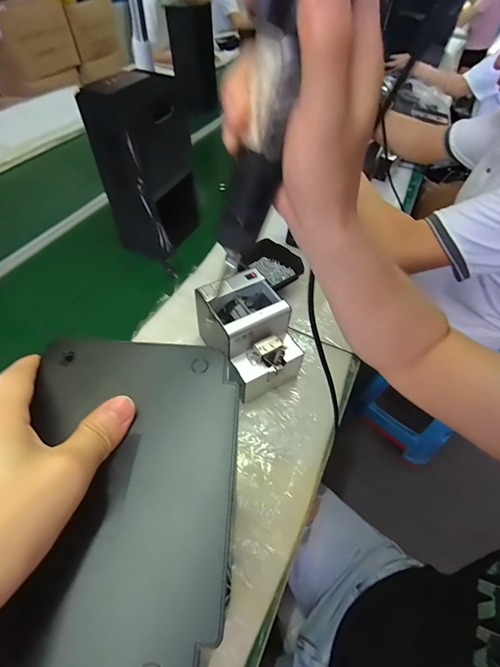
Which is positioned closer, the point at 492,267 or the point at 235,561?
the point at 235,561

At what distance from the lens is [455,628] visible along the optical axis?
0.478 m

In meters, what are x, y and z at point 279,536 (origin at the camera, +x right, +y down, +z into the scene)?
(0.044, 0.295, 0.480)

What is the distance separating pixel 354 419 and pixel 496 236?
2.996 ft

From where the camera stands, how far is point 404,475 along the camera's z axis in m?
1.268

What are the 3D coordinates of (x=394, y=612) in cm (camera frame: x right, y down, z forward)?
(22.1, 42.7, 50.4)

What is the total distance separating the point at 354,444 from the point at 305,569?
82.6 cm

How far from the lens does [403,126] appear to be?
2.790 ft

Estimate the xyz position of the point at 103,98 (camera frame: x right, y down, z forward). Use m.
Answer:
(-0.285, -0.456, 0.638)

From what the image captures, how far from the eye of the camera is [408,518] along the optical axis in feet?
4.062

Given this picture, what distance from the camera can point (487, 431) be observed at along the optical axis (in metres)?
0.302

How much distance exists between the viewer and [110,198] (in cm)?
75.9

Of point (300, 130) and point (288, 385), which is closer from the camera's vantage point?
point (300, 130)

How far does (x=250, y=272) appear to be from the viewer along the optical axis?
1.961ft

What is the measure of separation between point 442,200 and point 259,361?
105.8cm

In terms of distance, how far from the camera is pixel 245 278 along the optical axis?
0.597 metres

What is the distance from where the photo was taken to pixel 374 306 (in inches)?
12.34

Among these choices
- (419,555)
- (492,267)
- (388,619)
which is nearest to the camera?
(388,619)

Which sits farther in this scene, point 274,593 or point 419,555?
point 419,555

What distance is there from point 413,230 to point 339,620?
646mm

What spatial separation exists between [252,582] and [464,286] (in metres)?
0.708

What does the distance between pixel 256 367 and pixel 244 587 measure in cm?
30.6

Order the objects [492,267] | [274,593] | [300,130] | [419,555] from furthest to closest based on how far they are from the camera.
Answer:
[419,555], [492,267], [274,593], [300,130]
